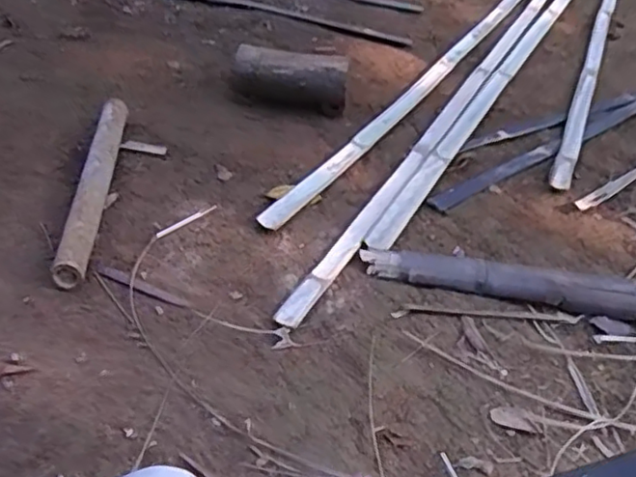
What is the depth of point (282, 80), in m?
1.617
